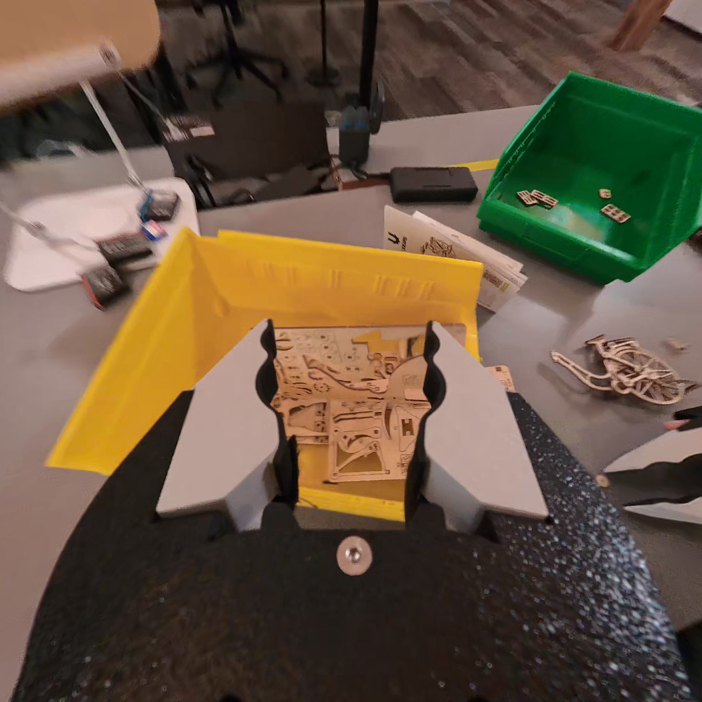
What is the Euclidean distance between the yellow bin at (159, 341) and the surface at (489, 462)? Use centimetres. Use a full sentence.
A string stretched from the yellow bin at (159, 341) to the surface at (489, 462) would measure 27 cm.
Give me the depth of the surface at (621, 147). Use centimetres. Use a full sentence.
Seen from the camera, the surface at (621, 147) lies at a depth of 48 cm.
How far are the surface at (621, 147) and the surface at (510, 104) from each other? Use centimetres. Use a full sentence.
As the crow flies, the surface at (621, 147) to the surface at (510, 104) is 213 cm.
